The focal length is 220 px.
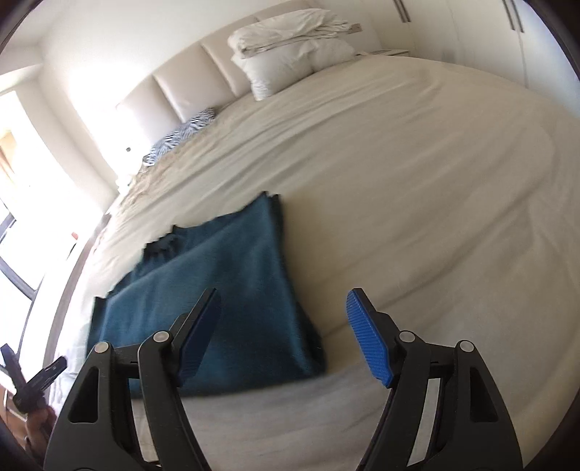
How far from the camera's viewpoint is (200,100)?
1.468 m

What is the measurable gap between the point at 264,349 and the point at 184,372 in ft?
0.447

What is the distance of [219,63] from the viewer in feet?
4.304

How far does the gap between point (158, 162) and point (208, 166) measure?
935 mm

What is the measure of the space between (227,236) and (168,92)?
1794 millimetres

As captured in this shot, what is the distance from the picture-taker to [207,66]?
1309mm

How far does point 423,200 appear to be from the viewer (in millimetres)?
224

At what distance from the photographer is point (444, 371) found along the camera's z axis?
55mm

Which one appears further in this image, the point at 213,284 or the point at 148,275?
the point at 148,275

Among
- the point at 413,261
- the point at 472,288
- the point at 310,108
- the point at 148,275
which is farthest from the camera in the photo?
the point at 310,108

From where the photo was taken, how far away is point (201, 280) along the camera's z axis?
280 millimetres

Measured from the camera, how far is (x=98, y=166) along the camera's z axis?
1.718 m

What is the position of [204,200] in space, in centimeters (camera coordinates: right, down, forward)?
(-17.8, -8.2, 47.5)

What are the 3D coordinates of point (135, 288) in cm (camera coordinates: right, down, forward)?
(-26.6, 9.0, 33.1)

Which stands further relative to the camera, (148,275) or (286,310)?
(148,275)

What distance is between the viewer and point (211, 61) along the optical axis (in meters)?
1.290

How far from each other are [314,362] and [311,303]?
6.0 centimetres

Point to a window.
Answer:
[18,225]
